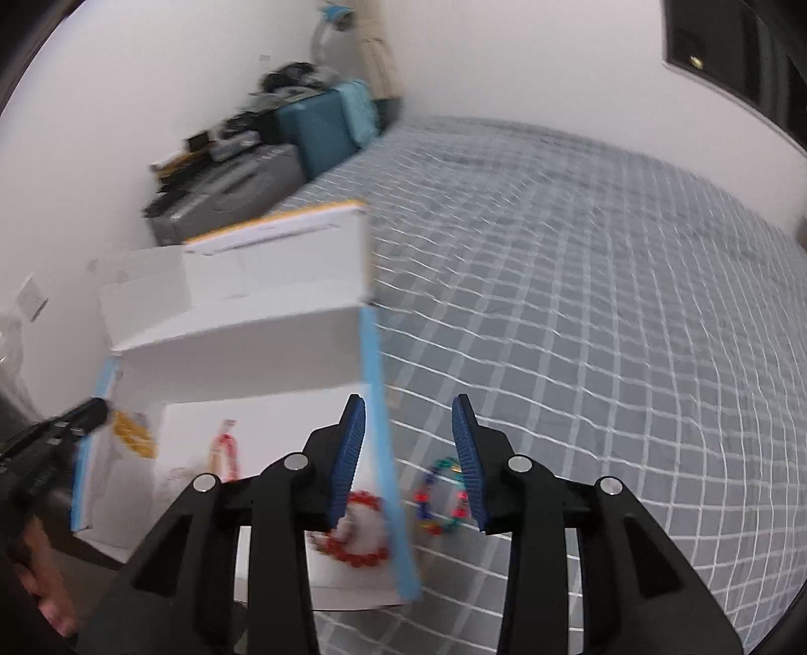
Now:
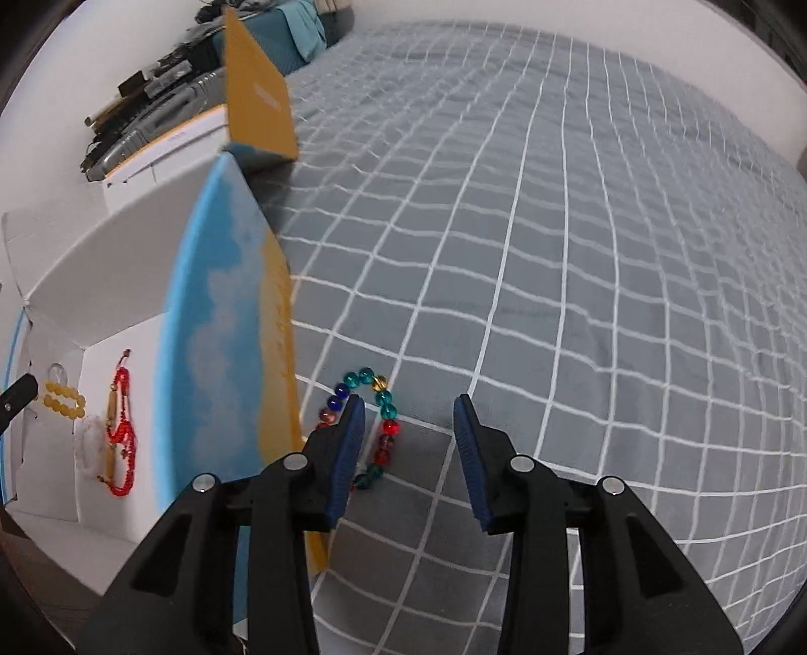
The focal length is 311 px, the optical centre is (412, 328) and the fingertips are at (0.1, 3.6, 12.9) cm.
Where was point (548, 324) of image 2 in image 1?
[566, 430]
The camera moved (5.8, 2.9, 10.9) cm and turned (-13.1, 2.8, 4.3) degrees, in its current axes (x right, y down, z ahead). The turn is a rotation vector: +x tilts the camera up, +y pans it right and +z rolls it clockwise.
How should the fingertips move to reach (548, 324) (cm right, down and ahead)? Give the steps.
In image 1: (566, 430)
Lens distortion: too large to triangulate
Estimated depth ≈ 19.8 cm
Right of the camera ≈ 9.3 cm
Down from the camera ≈ -0.2 cm
From the fingertips = (right, down, depth) - fingertips = (9.3, -0.2, 19.8) - (0.1, 3.6, 12.9) = (9.2, -3.8, 6.9) cm
Between the fingers? no
